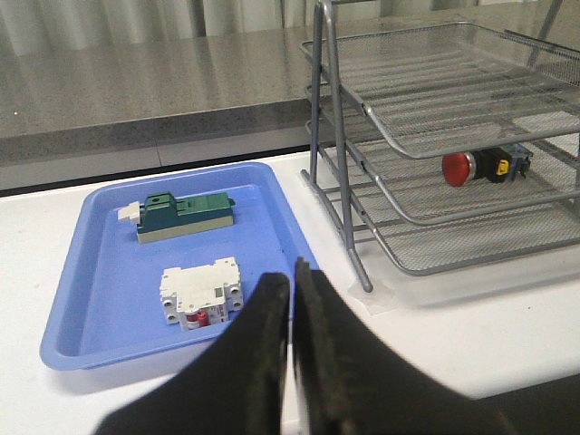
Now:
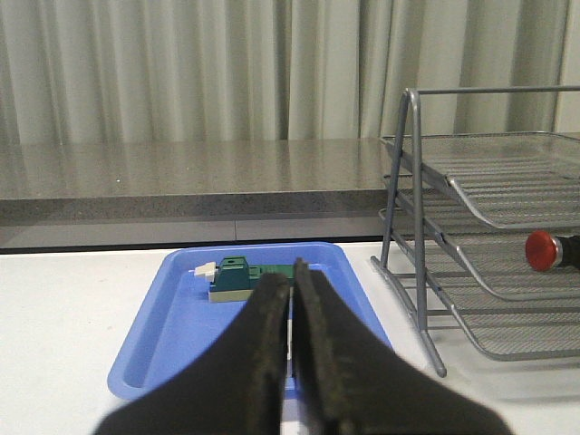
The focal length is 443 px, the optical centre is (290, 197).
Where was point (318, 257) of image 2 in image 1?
[247, 178]
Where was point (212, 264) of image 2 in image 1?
[136, 204]
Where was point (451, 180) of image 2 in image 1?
[368, 109]
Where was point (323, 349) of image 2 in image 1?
on the gripper
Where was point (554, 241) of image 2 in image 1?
[468, 157]
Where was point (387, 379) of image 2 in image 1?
on the gripper
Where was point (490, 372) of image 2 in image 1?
[411, 281]
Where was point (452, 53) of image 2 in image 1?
out of view
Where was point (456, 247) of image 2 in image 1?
[375, 177]
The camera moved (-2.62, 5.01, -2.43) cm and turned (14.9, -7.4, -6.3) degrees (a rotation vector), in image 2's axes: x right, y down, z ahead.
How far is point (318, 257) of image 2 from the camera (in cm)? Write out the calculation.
Same point in image 1: (247, 178)
Lens distortion: small
Corrected for the turn = (247, 178) rotated by (-14.9, 7.4, 6.3) degrees = (300, 293)
Parallax in y = 293 - 257 = 36 px
Pixels from centre = 293 - 197 = 96 px
Depth = (focal length × move down - pixels from centre × move ahead) / parallax = (443 × 5.01 - 96 × (-2.43)) / 36 = (2219.43 - (-233.28)) / 36 = 2452.71 / 36 = 68.1 cm
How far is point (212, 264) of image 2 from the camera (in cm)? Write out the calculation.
Same point in image 1: (136, 204)
Lens distortion: small
Corrected for the turn = (136, 204) rotated by (-14.9, 7.4, 6.3) degrees = (188, 306)
Parallax in y = 306 - 264 = 42 px
Pixels from centre = 306 - 197 = 109 px
Depth = (focal length × move down - pixels from centre × move ahead) / parallax = (443 × 5.01 - 109 × (-2.43)) / 42 = (2219.43 - (-264.87)) / 42 = 2484.3 / 42 = 59.2 cm
